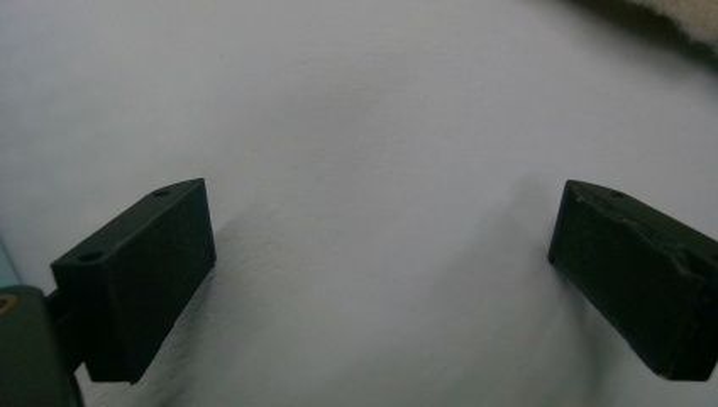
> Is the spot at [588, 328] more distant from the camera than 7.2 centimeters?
Yes
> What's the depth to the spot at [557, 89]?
12.6 centimeters
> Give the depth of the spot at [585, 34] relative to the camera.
13.7 centimeters
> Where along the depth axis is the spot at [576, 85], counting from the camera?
12.7 centimeters
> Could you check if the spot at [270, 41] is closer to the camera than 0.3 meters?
Yes
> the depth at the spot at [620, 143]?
11.7 centimeters
